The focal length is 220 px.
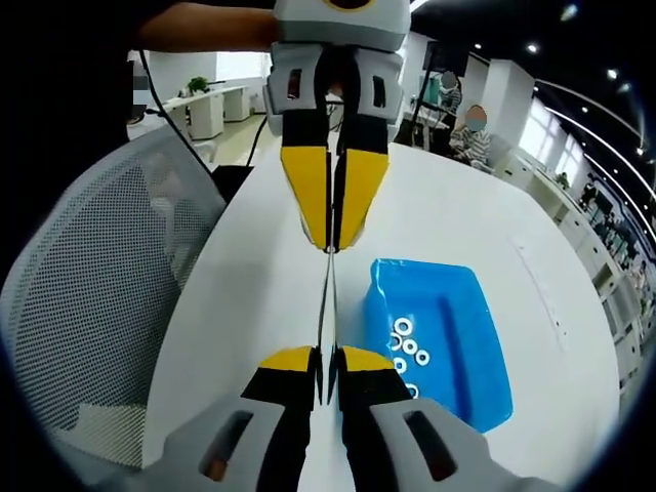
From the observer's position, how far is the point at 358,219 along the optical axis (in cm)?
9.5

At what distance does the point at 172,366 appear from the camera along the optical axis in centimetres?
13.8

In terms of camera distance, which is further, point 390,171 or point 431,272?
point 390,171

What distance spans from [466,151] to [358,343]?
2172mm

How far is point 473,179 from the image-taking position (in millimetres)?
583

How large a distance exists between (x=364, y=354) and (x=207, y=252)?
226 millimetres

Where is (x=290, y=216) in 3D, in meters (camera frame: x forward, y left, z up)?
(0.307, 0.056, 0.049)

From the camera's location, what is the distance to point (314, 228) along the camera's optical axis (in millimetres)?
95

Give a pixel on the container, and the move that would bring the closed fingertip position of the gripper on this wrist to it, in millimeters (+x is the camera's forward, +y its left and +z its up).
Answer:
(461, 319), offset (71, -140, -13)

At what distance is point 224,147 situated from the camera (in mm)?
2328

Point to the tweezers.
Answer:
(323, 309)

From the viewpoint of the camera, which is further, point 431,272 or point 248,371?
point 431,272

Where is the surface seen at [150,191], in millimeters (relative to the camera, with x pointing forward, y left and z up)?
(182, 210, 69)

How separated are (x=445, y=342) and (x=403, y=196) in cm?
29.1

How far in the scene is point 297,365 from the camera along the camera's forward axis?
8.2 centimetres

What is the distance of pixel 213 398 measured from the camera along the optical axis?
13.0 cm

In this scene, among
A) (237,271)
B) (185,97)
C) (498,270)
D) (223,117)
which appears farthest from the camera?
(223,117)

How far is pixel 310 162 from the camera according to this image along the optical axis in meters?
0.089

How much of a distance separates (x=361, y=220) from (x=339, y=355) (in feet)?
0.217
